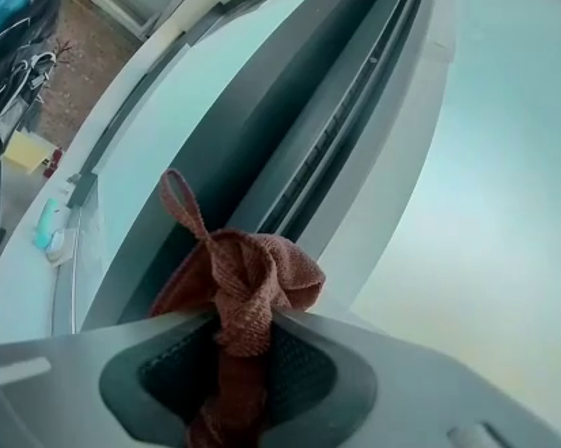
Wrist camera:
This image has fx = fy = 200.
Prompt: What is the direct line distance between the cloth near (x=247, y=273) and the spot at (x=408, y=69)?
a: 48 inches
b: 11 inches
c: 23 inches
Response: b

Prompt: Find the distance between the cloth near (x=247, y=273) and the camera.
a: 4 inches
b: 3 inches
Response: a

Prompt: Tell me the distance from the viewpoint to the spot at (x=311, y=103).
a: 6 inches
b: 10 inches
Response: a

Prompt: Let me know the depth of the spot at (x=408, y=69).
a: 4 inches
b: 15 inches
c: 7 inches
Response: c

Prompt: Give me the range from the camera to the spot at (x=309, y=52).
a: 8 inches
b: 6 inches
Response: b

